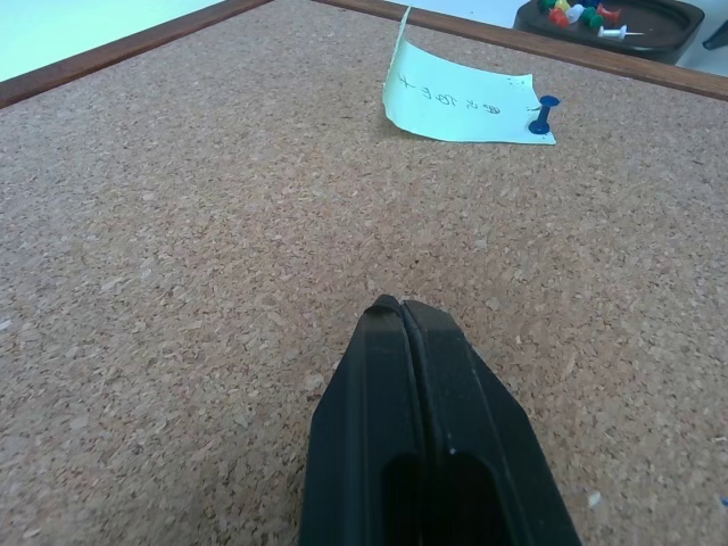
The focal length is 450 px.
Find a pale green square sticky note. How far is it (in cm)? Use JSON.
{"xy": [462, 101], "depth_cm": 18.4}
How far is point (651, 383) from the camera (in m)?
0.099
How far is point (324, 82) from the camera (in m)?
0.195
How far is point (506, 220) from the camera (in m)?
0.135
